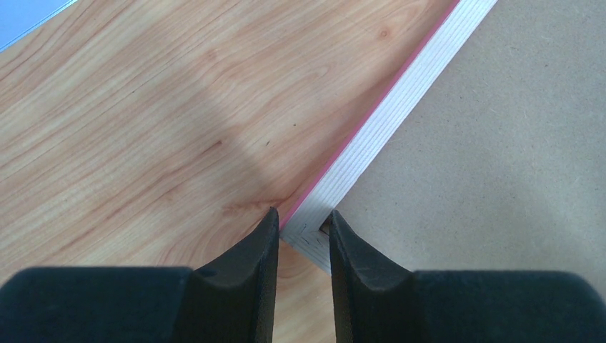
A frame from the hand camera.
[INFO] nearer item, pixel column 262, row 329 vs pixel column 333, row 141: pixel column 262, row 329
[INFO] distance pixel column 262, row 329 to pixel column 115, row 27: 15.4 cm
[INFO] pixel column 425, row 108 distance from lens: 15.6 cm
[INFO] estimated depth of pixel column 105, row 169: 15.4 cm
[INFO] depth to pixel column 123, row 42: 14.8 cm
